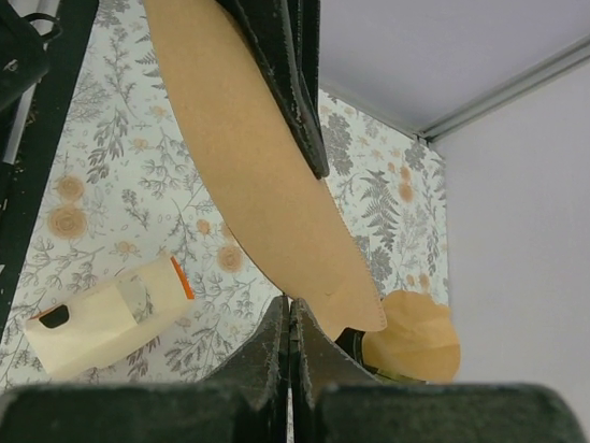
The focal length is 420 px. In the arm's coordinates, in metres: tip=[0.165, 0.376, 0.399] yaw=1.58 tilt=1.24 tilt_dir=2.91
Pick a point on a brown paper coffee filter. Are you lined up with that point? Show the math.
Brown paper coffee filter: pixel (281, 213)
Going straight down, the gripper lands at: (88, 356)
Gap right in the image ≈ -0.009 m, ignoring height (the point only appears right of the landing spot because of the viewpoint)
Gap up in the image ≈ 0.031 m
Image right, in the arm's axes = (cos(yaw), sin(yaw)) = (cos(1.58), sin(1.58)) = (-0.009, 1.000)
Image up, in the arm's axes = (-sin(yaw), cos(yaw)) = (-1.000, -0.009)
Move = gap right × image right + gap up × image up = -0.009 × (-0.009, 1.000) + 0.031 × (-1.000, -0.009) = (-0.031, -0.009) m
Goal = tip + move = (0.165, 0.376) + (-0.031, -0.009) = (0.134, 0.367) m
Length of the move = √((-0.031)² + (-0.009)²) = 0.032 m
Lined up (within 0.02 m)? 0.032 ≥ 0.02, so no
